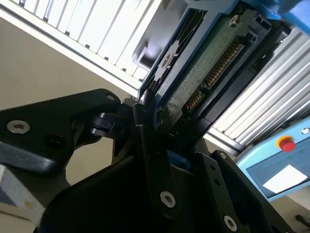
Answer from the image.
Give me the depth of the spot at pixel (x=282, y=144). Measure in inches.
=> 16.5 inches
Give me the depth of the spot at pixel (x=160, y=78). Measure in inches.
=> 6.2 inches
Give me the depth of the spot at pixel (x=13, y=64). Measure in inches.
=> 47.4 inches
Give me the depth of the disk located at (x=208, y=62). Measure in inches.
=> 4.0 inches
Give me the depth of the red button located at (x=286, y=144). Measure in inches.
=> 16.2 inches
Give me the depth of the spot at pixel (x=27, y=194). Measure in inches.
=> 2.3 inches
